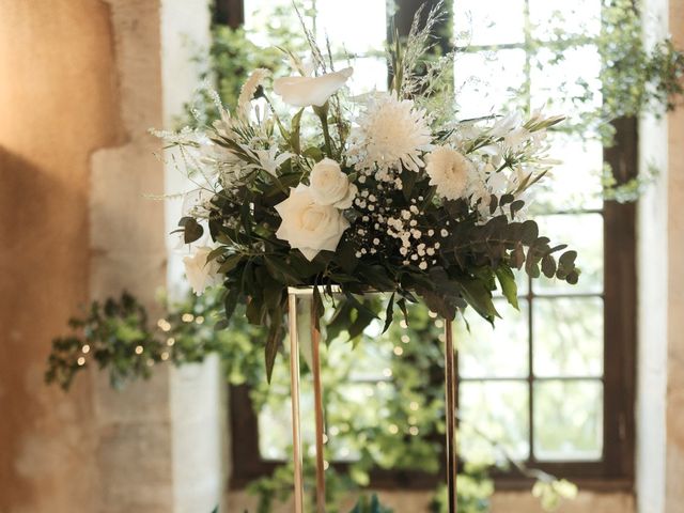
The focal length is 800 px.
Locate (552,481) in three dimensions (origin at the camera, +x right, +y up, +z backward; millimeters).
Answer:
(677, -725, -2570)

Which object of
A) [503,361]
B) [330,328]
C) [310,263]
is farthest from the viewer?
[503,361]

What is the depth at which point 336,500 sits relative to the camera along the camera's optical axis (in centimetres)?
255

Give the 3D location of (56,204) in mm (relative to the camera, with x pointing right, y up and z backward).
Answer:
(-843, 153, -2350)

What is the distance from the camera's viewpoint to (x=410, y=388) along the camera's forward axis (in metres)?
2.63

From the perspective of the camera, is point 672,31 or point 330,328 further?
point 672,31

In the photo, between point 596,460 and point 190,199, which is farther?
point 596,460

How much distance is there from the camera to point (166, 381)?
7.89 feet

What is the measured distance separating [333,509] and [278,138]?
1433mm

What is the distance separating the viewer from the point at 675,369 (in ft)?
7.55

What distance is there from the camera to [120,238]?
94.0 inches

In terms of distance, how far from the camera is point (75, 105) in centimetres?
234

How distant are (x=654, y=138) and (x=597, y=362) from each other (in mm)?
752

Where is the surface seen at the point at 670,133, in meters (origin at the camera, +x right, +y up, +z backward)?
(0.93, 0.35, -2.26)

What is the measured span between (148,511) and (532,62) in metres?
1.79

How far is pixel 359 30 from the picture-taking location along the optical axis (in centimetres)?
251

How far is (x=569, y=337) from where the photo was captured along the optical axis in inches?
103

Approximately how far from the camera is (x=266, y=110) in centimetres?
152

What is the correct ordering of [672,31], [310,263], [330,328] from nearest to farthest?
[310,263], [330,328], [672,31]

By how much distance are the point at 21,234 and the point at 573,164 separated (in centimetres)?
169

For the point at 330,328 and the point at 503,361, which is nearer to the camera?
the point at 330,328

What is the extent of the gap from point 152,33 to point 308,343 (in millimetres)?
1136

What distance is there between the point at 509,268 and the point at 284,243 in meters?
0.44
